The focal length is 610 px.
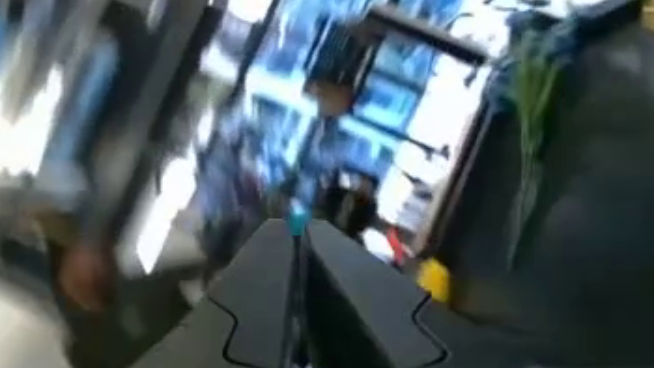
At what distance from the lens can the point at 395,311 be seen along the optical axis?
7.3 centimetres

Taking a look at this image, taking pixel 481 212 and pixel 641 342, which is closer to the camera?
pixel 641 342

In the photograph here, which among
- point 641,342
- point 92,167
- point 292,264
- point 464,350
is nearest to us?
point 464,350

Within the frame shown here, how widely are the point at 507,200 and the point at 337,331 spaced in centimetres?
64.3

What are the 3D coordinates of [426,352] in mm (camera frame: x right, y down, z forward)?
(10, 17, 65)

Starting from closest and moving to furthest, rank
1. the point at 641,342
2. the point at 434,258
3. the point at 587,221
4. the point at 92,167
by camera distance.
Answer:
1. the point at 641,342
2. the point at 587,221
3. the point at 434,258
4. the point at 92,167

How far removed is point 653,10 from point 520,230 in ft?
1.00

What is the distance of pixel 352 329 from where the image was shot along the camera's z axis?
7.7cm

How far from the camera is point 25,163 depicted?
146.16 inches

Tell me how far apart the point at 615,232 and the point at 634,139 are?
8.0 cm

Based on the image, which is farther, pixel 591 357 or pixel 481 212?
pixel 481 212

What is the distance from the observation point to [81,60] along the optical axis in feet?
13.02

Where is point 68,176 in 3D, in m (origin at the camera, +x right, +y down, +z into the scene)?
(-1.756, -0.048, 3.972)

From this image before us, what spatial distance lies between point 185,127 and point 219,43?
24.17 inches

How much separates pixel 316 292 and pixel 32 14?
4.25 meters

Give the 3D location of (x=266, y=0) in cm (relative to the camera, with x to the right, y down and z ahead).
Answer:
(-41.7, -124.2, 407.3)

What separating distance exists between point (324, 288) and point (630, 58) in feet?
1.79

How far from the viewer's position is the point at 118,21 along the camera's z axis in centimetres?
400.4

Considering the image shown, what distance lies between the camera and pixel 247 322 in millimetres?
68

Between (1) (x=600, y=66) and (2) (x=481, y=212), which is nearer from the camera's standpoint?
(1) (x=600, y=66)

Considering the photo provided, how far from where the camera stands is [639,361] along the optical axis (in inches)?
15.51

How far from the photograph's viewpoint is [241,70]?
405.7 cm

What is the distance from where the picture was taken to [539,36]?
2.348 ft
